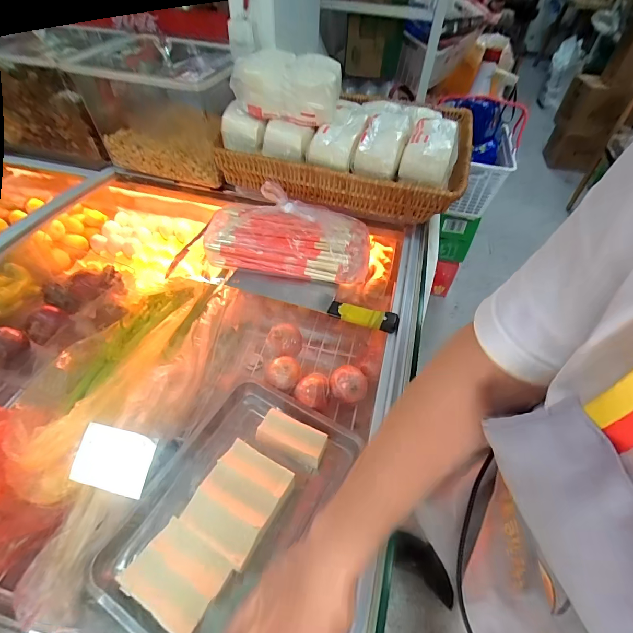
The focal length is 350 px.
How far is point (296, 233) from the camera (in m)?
0.558
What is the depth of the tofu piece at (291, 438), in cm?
62.7
